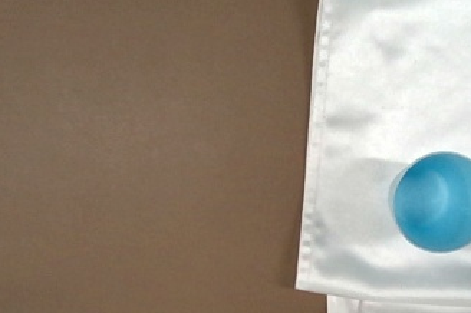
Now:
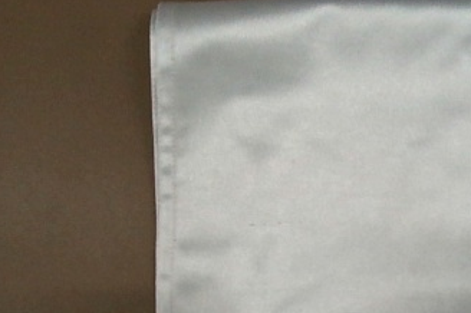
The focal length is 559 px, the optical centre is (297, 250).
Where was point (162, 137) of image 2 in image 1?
[322, 37]
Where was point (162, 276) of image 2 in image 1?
[313, 143]
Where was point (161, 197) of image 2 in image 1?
[316, 84]
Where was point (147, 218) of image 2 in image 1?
[303, 100]
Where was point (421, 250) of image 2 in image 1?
out of view
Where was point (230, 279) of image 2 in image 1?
[363, 148]
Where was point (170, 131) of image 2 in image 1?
[328, 33]
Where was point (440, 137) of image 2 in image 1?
out of view
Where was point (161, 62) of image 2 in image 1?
out of view
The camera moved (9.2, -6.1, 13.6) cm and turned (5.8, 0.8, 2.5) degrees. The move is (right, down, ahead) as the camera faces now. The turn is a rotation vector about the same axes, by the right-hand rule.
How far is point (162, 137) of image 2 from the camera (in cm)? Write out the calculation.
In image 1: (322, 37)
Lens distortion: small
With the camera's turn undone = (322, 37) rotated by (-5.8, -0.8, -2.5) degrees = (306, 99)
Parallax in x = 306 - 162 = 144 px
Pixels from centre = 306 - 297 = 9 px
Depth = (focal length · move right - pixels from centre · move ahead) / parallax = (559 · 9.2 - 9 · 13.6) / 144 = (5142.8 - 122.4) / 144 = 5020.4 / 144 = 34.9 cm
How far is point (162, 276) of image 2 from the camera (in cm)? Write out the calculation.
In image 1: (313, 143)
Lens distortion: small
With the camera's turn undone = (313, 143) rotated by (-5.8, -0.8, -2.5) degrees = (302, 200)
Parallax in x = 302 - 162 = 140 px
Pixels from centre = 302 - 297 = 5 px
Depth = (focal length · move right - pixels from centre · move ahead) / parallax = (559 · 9.2 - 5 · 13.6) / 140 = (5142.8 - 68) / 140 = 5074.8 / 140 = 36.2 cm
